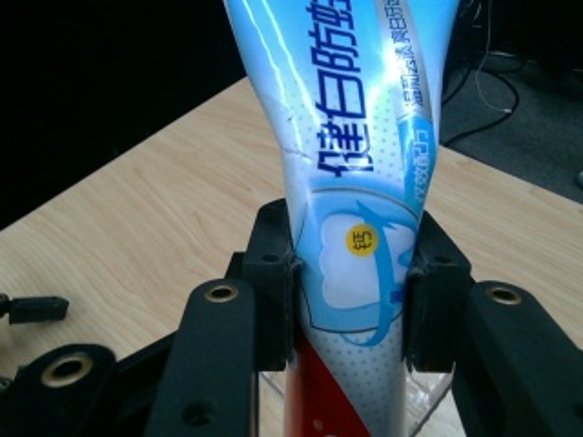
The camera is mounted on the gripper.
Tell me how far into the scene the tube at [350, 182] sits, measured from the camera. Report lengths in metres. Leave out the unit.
0.080
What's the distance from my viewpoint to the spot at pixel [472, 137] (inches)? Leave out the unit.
54.2
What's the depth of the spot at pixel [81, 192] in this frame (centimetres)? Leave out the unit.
45.5
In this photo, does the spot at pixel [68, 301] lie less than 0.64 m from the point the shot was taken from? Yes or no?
Yes.
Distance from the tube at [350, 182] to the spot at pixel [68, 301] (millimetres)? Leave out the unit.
341
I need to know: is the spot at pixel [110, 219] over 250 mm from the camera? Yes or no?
Yes.
